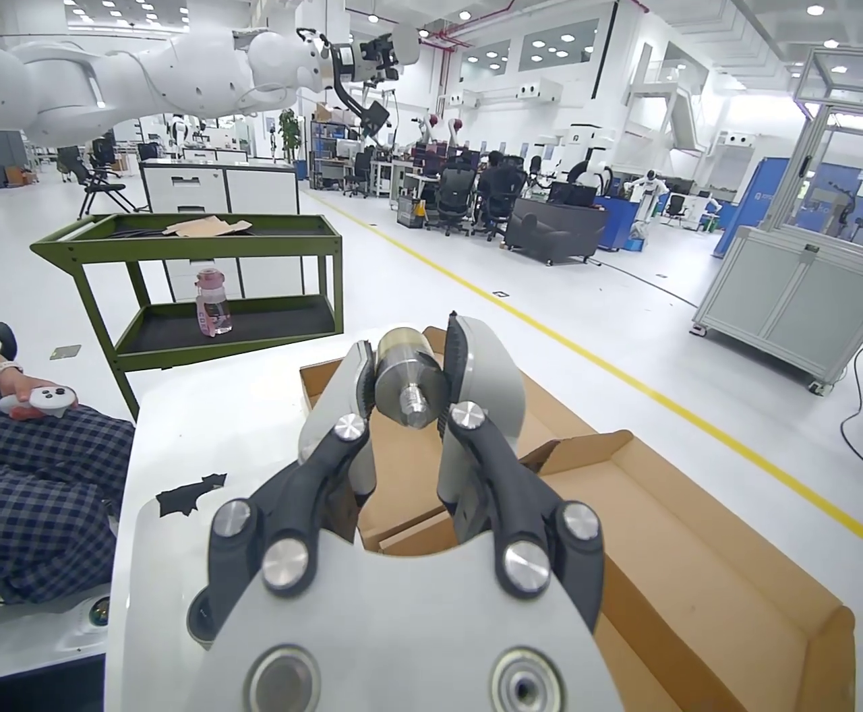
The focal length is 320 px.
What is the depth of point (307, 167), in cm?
531.1
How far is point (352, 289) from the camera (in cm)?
246.8
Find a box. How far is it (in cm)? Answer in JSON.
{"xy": [711, 621], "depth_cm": 28.5}
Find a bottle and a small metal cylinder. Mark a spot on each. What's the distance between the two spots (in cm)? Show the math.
Bottle: at (214, 317), depth: about 105.2 cm
Small metal cylinder: at (408, 381), depth: about 11.2 cm
Offset across the image: about 68.6 cm
Depth offset = 105.2 - 11.2 = 94.0 cm
Distance = sqrt(offset across the image^2 + depth offset^2) = sqrt(68.6^2 + 94.0^2) = 116.4 cm
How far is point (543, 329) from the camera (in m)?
2.241
